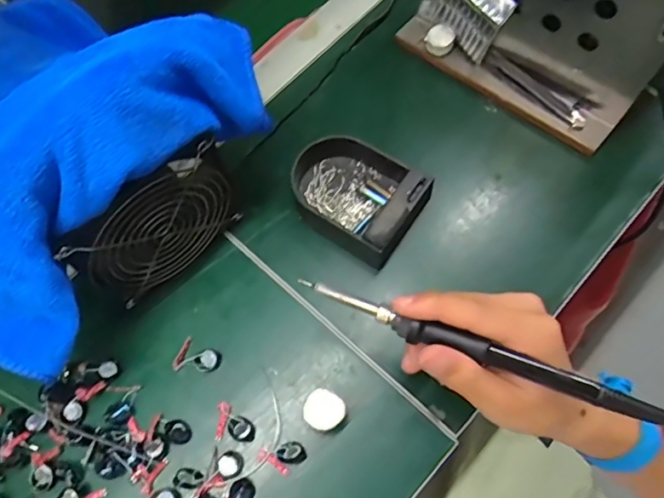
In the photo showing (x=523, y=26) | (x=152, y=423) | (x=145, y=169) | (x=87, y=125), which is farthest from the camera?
(x=523, y=26)

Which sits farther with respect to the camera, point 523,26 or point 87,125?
point 523,26

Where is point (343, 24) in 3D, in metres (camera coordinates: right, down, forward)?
(0.010, -0.215, 0.509)

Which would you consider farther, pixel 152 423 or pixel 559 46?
pixel 559 46

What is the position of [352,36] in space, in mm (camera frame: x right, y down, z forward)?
(19, -201, 505)

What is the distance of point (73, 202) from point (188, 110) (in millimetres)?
83

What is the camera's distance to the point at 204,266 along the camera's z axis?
1.371 ft

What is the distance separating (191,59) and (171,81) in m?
0.018

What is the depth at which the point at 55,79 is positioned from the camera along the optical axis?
26.5 centimetres

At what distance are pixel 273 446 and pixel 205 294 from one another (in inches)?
4.89

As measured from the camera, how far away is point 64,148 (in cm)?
25.9

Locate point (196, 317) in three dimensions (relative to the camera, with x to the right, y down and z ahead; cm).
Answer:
(-10.5, 5.3, 40.0)

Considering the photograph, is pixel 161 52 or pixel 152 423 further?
pixel 152 423

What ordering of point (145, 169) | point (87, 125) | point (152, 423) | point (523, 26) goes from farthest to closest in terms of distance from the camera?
point (523, 26)
point (152, 423)
point (145, 169)
point (87, 125)

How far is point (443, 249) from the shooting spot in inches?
18.76

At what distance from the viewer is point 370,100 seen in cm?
48.8

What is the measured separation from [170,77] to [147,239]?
0.377 ft

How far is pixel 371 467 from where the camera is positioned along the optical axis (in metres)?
0.363

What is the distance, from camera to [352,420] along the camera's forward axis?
0.372m

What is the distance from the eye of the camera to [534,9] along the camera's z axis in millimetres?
425

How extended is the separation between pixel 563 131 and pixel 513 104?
46 mm

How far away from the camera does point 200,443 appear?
1.202 ft

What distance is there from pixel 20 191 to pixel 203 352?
176 mm
